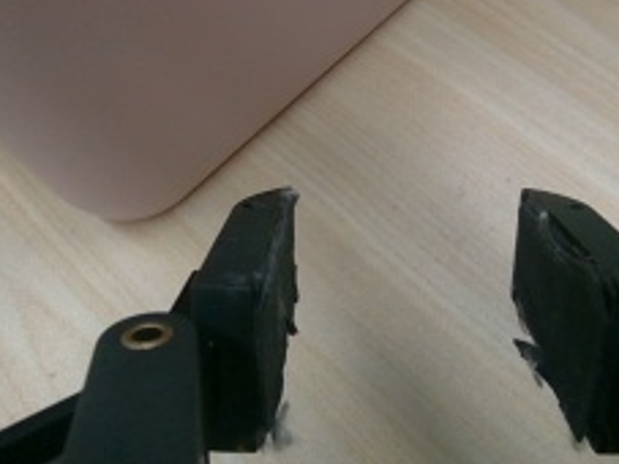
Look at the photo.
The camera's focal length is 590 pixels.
Operator: From the camera, how far is the box wall at x=115, y=12?
Robot: Approx. 10.6 cm.
Operator: Checking: how far is the surface at x=593, y=462 from my camera right now?
Robot: Approx. 12.5 cm.
Operator: Depth reading at the surface at x=66, y=304?
Robot: Approx. 15.6 cm.
Operator: What's the length of the vector from the box wall at x=115, y=12 to the surface at x=238, y=462?
Robot: Approx. 9.7 cm.
Operator: Camera-to-surface at x=456, y=277 range?
Robot: Approx. 14.6 cm.
Operator: How much more depth does the surface at x=238, y=462 have than the surface at x=189, y=334?
Robot: Approx. 6.5 cm.
